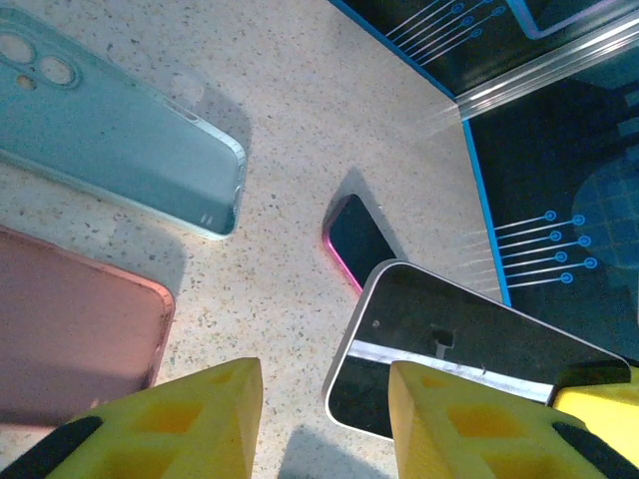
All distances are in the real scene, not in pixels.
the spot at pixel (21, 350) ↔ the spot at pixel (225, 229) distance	12 centimetres
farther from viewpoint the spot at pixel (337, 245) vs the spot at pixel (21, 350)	the spot at pixel (337, 245)
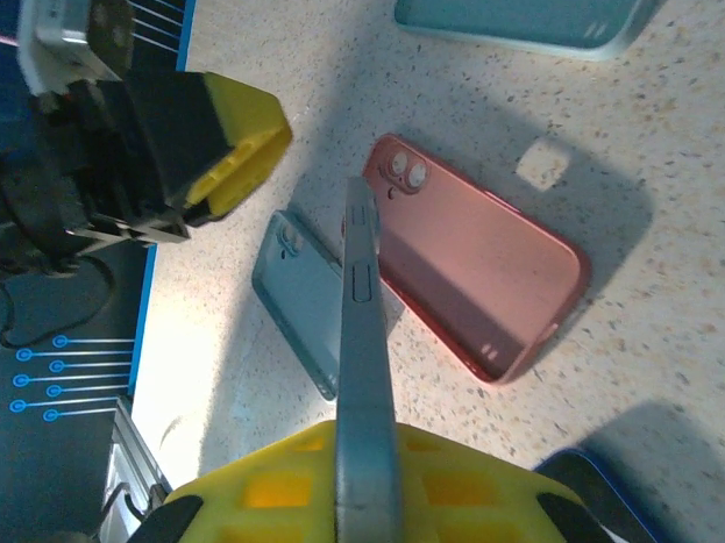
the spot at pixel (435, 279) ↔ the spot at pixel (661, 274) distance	11 centimetres
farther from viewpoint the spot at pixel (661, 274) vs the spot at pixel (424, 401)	the spot at pixel (424, 401)
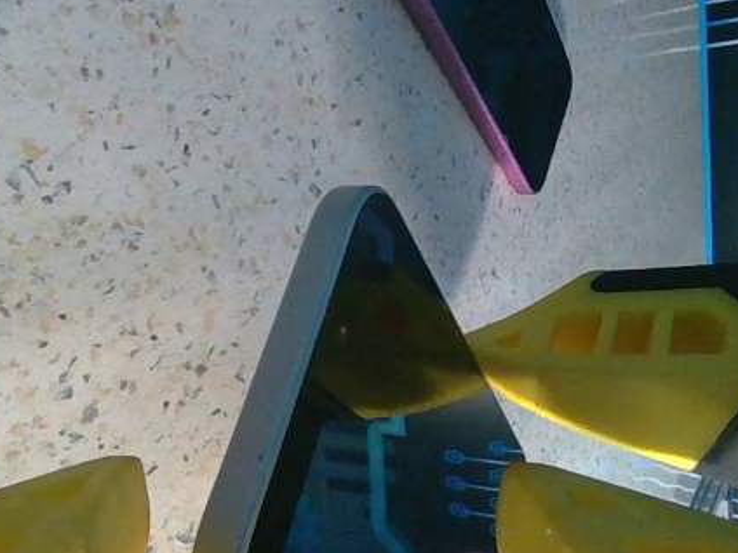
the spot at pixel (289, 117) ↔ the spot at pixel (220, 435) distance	8 centimetres
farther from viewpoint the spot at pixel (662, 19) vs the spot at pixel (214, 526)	the spot at pixel (662, 19)
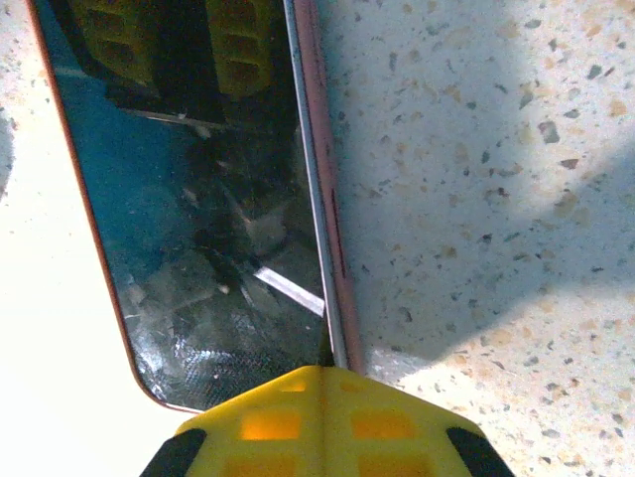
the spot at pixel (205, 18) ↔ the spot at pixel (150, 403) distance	13 centimetres
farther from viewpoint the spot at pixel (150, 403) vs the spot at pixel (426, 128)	the spot at pixel (150, 403)
